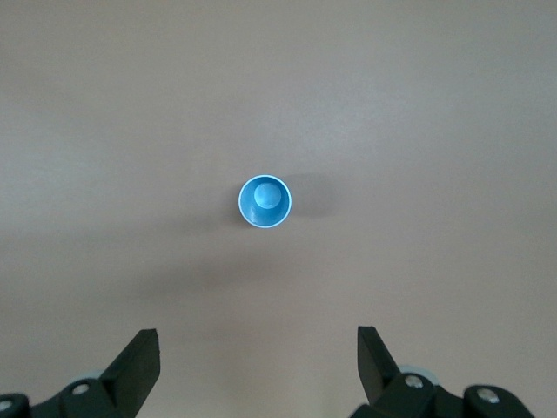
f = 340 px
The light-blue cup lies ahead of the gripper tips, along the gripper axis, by 17.2 inches.
